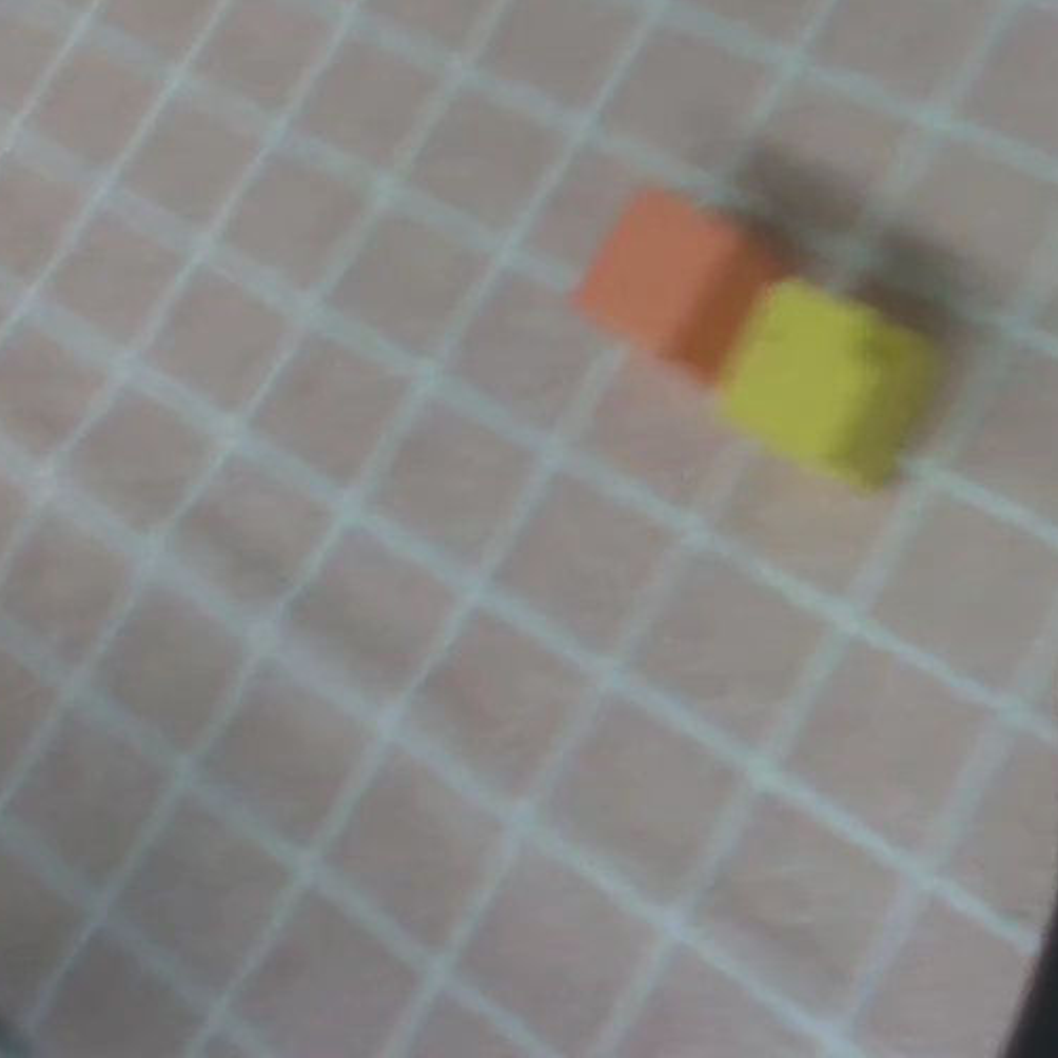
> With the gripper opened to 0.028 m, will the orange block seen at (x=681, y=270) fit between the fingers?
Options: No | Yes
No
> Planning a pinch grasp: is the yellow block seen at (x=831, y=376) narrower than the 0.023 m finger gap?
Options: No | Yes
No
> So how far away from us is the orange block seen at (x=681, y=270) in this picture?
Options: 0.46 m | 0.90 m
0.46 m
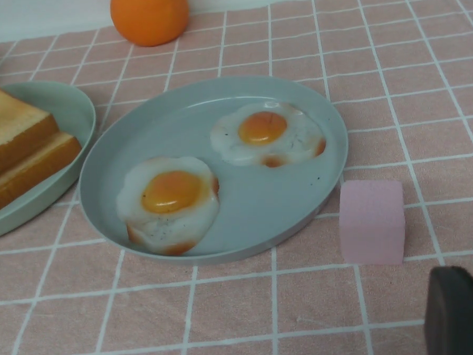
> With the gripper opened to 0.02 m, will the pink block fit between the fingers?
Options: Yes | No
No
> So how far away from us is the pink block in this picture?
Options: 0.25 m | 0.13 m
0.25 m
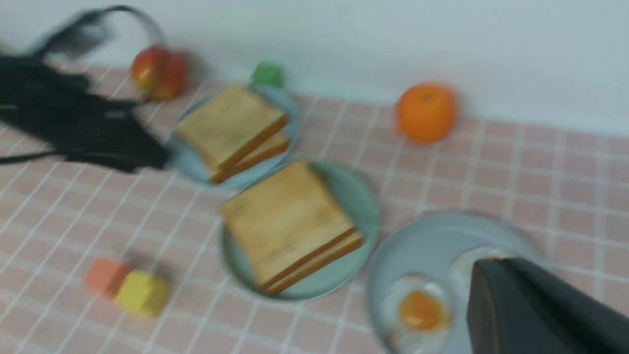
> So how far away from us is the orange block seen at (x=108, y=273) in this picture?
Options: 0.50 m | 0.32 m | 0.21 m
0.50 m
